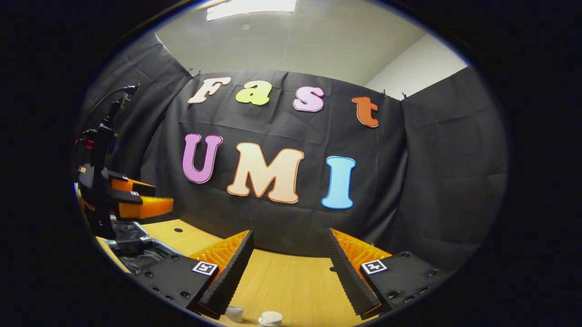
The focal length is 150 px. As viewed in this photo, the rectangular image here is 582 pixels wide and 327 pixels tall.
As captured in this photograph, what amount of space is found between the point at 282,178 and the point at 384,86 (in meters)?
2.088

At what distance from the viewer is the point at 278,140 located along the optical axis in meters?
0.797

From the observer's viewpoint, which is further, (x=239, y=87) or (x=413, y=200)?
(x=239, y=87)

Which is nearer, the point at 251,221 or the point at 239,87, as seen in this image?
the point at 251,221

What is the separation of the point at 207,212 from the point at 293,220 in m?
0.492

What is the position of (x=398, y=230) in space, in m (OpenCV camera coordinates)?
(0.695, 0.474, 0.672)

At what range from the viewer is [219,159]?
0.748 m

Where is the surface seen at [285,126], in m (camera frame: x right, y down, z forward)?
(-0.039, -0.267, 0.820)

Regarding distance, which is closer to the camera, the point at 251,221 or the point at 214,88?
the point at 251,221

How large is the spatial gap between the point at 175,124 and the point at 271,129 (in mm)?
763

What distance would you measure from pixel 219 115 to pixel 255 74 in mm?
508

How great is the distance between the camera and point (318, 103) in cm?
87.2

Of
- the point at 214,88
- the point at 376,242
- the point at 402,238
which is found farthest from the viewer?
the point at 214,88

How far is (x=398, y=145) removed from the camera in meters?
0.801

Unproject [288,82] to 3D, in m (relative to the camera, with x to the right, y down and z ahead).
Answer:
(-0.026, -0.712, 0.912)

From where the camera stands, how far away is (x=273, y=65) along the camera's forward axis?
2.050 meters

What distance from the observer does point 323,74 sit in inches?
82.64

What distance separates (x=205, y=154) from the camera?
74.9 cm

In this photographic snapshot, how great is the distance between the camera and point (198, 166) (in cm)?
73.3

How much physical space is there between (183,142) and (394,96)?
2.192m

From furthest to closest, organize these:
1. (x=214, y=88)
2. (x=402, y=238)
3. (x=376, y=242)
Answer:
(x=214, y=88) > (x=376, y=242) > (x=402, y=238)

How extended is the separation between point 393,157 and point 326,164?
47.8 cm

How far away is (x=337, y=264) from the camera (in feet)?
0.308
